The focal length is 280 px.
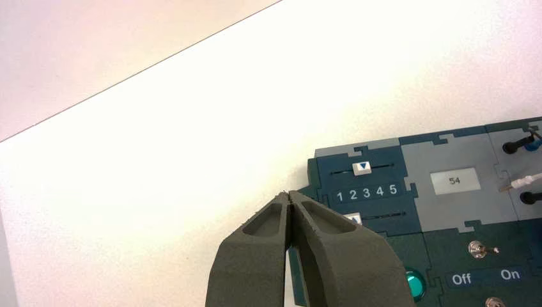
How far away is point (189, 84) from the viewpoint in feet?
1.592

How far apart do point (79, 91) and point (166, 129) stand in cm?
17.9

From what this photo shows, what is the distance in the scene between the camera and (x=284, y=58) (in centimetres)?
47.6

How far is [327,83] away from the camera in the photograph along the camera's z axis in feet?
1.490

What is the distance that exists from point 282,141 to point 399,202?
0.634 feet

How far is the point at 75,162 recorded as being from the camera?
47.1cm

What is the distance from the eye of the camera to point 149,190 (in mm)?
440

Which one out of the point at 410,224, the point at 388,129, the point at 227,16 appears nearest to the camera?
the point at 410,224

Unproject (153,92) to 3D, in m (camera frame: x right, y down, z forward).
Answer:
(-0.208, -0.111, 0.490)

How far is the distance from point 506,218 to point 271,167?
287 mm

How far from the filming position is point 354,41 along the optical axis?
1.540ft

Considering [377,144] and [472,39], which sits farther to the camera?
[472,39]

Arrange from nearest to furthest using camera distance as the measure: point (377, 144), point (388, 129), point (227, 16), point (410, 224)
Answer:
point (410, 224) < point (377, 144) < point (388, 129) < point (227, 16)

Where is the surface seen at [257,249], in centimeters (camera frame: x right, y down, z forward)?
(-0.4, 2.7, 8.0)

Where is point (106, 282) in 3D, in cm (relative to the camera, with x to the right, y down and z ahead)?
(-24.4, 19.0, 40.9)

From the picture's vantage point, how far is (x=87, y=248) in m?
0.427

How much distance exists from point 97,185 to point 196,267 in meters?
0.217

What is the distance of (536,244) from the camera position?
0.283 metres

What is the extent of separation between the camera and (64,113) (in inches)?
19.70

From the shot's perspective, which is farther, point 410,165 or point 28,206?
point 28,206

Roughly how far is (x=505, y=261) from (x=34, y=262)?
0.632 metres

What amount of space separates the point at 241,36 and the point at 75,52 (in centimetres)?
26.6
